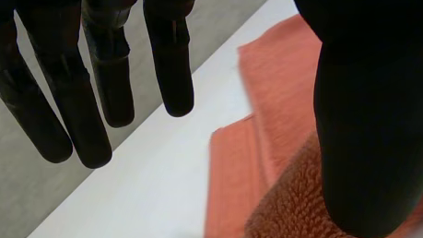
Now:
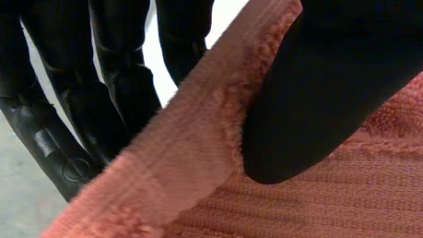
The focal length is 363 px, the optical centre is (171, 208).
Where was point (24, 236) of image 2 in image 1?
out of view
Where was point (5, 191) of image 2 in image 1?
out of view
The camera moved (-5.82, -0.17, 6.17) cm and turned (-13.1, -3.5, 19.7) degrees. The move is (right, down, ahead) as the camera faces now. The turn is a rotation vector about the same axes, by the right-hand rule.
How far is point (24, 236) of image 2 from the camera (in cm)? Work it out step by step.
In image 1: out of view, so can't triangulate
Estimated depth ≈ 55.7 cm
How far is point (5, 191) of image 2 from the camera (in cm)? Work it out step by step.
In image 1: out of view, so can't triangulate
Estimated depth ≈ 52.9 cm
